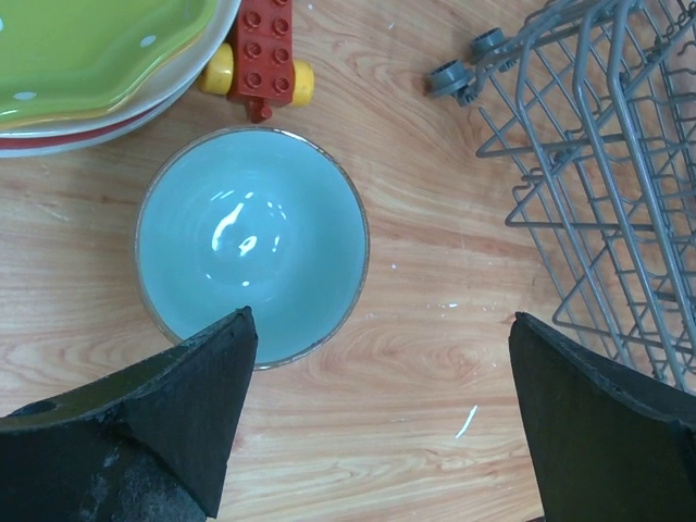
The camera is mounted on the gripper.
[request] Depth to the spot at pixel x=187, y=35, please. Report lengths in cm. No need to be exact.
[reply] 20 centimeters.
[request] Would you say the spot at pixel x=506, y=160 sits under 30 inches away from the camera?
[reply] Yes.
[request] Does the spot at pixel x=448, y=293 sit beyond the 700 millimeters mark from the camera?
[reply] No.
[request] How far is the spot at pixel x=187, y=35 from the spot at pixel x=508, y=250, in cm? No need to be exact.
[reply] 31 centimeters.
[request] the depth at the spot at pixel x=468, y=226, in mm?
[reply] 387 millimeters.
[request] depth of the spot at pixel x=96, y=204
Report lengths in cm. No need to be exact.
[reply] 25 centimeters.
